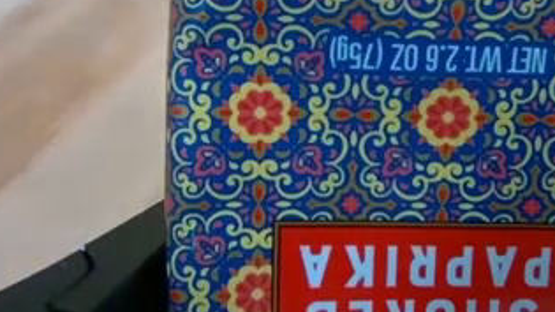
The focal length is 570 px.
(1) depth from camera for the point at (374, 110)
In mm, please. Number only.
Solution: 65
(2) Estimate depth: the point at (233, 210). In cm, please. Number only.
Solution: 7
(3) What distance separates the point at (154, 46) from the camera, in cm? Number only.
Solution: 24
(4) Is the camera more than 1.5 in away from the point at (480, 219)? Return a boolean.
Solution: true
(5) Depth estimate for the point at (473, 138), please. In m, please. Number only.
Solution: 0.07
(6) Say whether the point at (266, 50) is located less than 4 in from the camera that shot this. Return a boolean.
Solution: true
